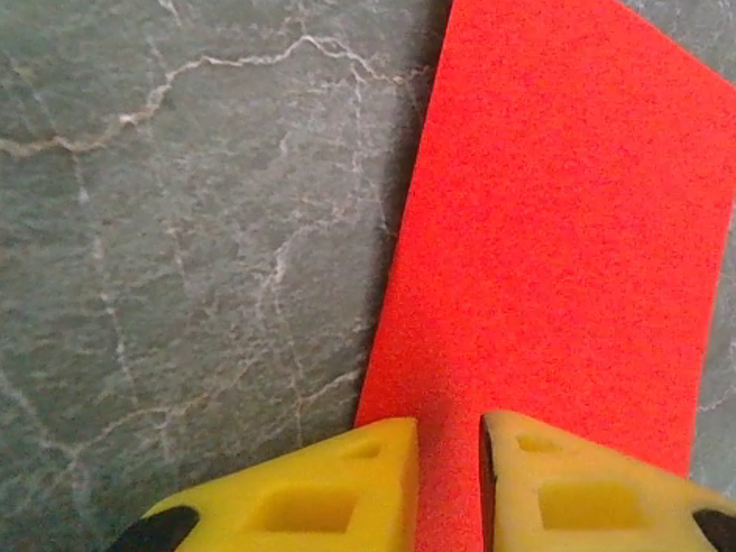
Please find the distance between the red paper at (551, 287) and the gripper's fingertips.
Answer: approx. 0.034 m
